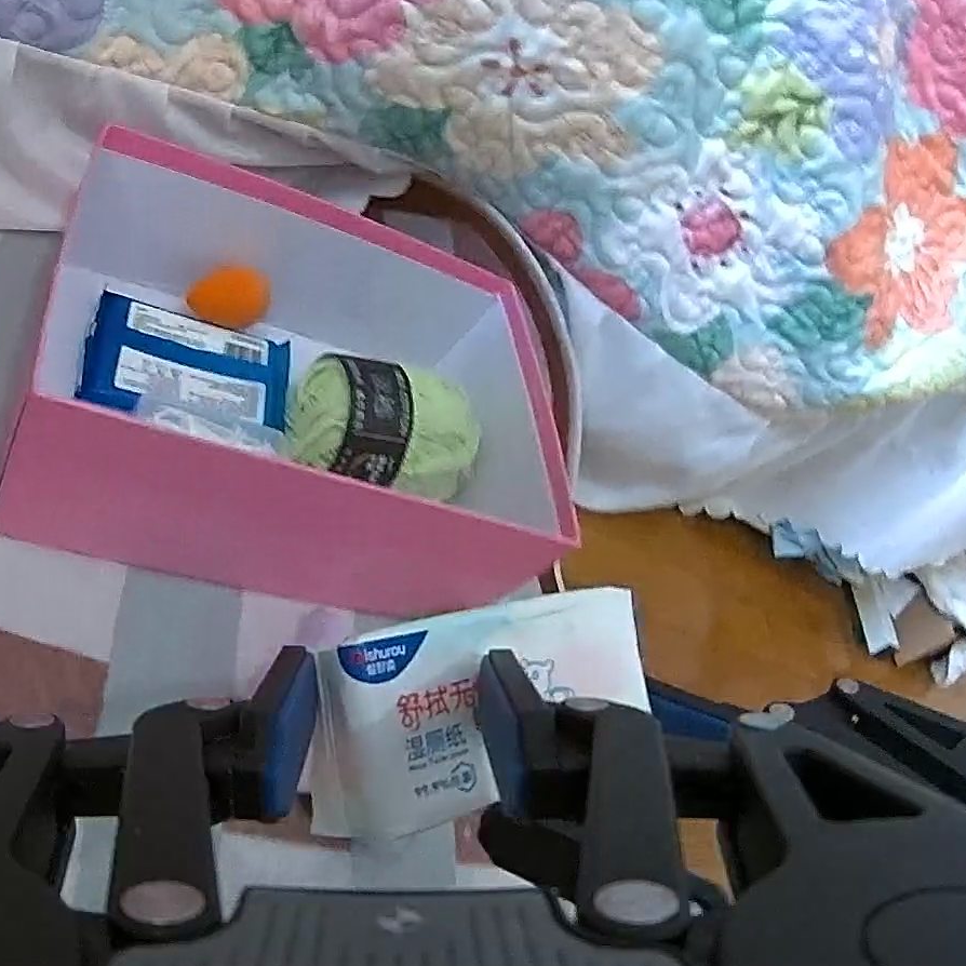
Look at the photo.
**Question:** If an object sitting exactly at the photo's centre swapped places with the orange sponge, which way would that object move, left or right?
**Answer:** left

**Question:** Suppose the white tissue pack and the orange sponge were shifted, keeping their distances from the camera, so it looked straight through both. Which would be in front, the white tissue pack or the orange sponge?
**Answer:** the white tissue pack

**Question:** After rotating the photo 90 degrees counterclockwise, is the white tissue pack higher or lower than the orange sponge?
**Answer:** higher

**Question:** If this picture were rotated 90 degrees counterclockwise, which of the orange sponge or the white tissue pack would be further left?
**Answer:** the orange sponge

